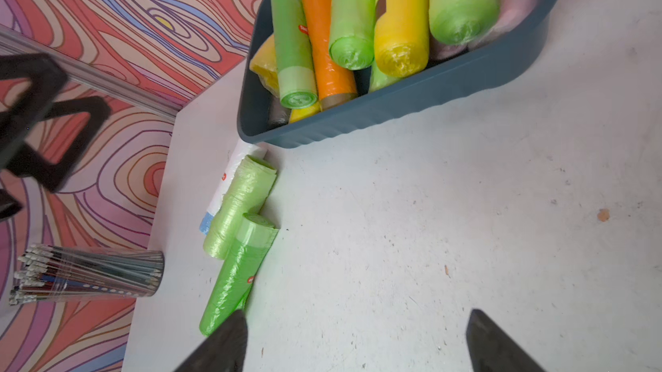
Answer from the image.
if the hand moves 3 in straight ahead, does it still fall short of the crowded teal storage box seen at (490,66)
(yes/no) Yes
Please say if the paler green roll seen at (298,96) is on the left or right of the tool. Left
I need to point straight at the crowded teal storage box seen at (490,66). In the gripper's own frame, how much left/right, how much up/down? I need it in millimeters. Right: 95 mm, up: 65 mm
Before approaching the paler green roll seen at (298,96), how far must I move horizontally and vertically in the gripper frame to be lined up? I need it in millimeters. Left: 67 mm, up: 24 mm
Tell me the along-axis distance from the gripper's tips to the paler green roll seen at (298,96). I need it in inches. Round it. 9 in
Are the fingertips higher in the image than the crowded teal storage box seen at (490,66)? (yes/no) No
